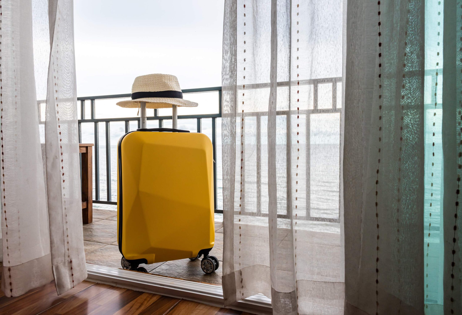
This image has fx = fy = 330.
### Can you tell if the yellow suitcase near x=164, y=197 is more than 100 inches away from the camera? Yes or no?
no

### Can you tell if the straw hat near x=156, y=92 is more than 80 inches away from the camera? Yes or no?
no

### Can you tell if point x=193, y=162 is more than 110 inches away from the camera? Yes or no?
no

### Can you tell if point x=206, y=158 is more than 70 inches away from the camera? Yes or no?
no

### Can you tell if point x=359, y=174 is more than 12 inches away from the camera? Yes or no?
yes

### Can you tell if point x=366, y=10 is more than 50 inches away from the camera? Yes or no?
no

